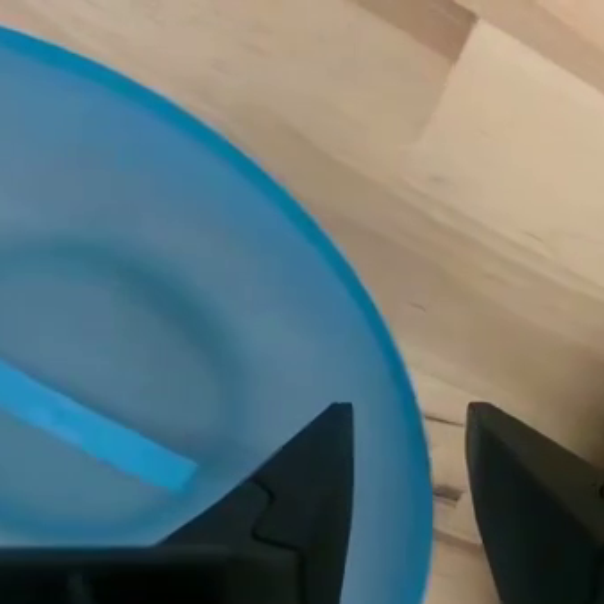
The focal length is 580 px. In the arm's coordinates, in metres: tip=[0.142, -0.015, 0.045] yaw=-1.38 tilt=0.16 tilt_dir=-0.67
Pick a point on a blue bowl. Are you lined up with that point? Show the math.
Blue bowl: pixel (88, 318)
Going straight down, the gripper lands at: (383, 350)
Gap right in the picture ≈ -0.074 m
Gap up in the picture ≈ 0.010 m
Picture right, in the arm's axes = (cos(yaw), sin(yaw)) = (cos(-1.38), sin(-1.38)) = (0.190, -0.982)
Picture up, in the arm's axes = (-sin(yaw), cos(yaw)) = (0.982, 0.190)
Move = gap right · picture right + gap up · picture up = -0.074 · (0.190, -0.982) + 0.010 · (0.982, 0.190) = (-0.004, 0.075) m
Target = tip + move = (0.142, -0.015) + (-0.004, 0.075) = (0.138, 0.060) m
Distance to move = √((-0.004)² + 0.075²) = 0.075 m
Lined up (within 0.02 m)? 0.075 ≥ 0.02, so no
